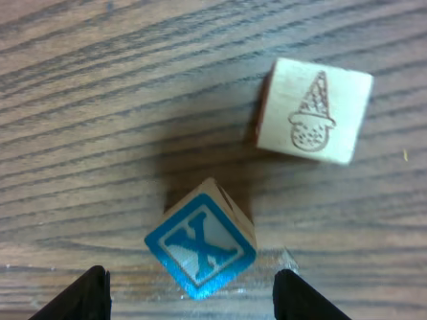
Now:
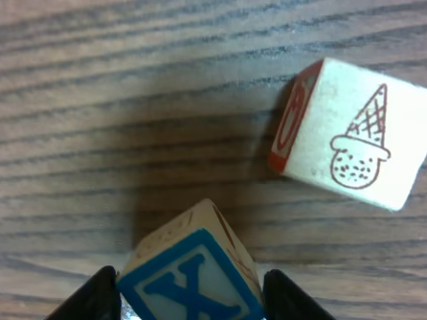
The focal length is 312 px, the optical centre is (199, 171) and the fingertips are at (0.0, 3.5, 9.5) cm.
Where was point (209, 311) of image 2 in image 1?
[214, 254]
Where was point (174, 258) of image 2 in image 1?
[184, 216]
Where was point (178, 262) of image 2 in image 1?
[187, 220]
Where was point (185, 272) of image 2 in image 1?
[193, 227]
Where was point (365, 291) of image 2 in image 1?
[348, 242]
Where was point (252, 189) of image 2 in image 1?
[246, 166]
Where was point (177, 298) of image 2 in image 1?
[190, 246]
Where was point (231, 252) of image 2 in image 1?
[227, 210]
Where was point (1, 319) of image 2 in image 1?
[59, 290]
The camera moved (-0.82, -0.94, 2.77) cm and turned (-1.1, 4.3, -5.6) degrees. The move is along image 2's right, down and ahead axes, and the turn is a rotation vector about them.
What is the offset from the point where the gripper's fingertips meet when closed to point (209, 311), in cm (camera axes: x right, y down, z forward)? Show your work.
In image 1: (214, 254)
Lens distortion: small
Without the rotation = (214, 254) rotated by (1.1, -4.3, 5.6) degrees = (183, 248)
Disparity in y = 248 - 311 = -63 px
Pixels from centre = 248 - 171 = 77 px
Depth = (focal length * move down - pixels from centre * move ahead) / disparity = (312 * (-0.94) - 77 * 2.77) / (-63) = (-293.28 - 213.29) / (-63) = -506.57 / (-63) = 8.0 cm
Right of the camera = (x - centre x) * depth / focal length = (209 - 199) * 8.0 / 312 = 0.3 cm
Down from the camera = (y - centre y) * depth / focal length = (311 - 171) * 8.0 / 312 = 3.6 cm
Offset = (right, down, depth) - fingertips = (0.3, 3.6, 8.0) - (0.0, 3.5, 9.5) = (0.3, 0.1, -1.5) cm
Between the fingers? yes
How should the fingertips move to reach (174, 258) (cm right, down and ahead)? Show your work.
In image 1: (184, 216)
Lens distortion: small
Without the rotation = (184, 216) rotated by (1.1, -4.3, 5.6) degrees = (156, 207)
Disparity in y = 207 - 258 = -51 px
Pixels from centre = 207 - 171 = 36 px
Depth = (focal length * move down - pixels from centre * move ahead) / disparity = (312 * (-0.94) - 36 * 2.77) / (-51) = (-293.28 - 99.72) / (-51) = -393 / (-51) = 7.7 cm
Right of the camera = (x - centre x) * depth / focal length = (174 - 199) * 7.7 / 312 = -0.6 cm
Down from the camera = (y - centre y) * depth / focal length = (258 - 171) * 7.7 / 312 = 2.1 cm
Offset = (right, down, depth) - fingertips = (-0.6, 2.1, 7.7) - (0.0, 3.5, 9.5) = (-0.6, -1.4, -1.8) cm
Between the fingers? no
